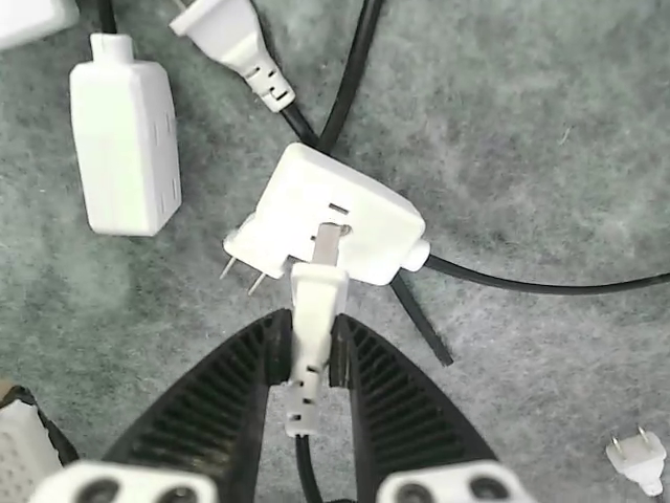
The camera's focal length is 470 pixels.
<question>Measure longest side of the white plug at <124, 125>. I need it in cm.</question>
<answer>5.7 centimeters</answer>
<question>How broad is the white plug at <124, 125> in cm?</question>
<answer>3.0 centimeters</answer>
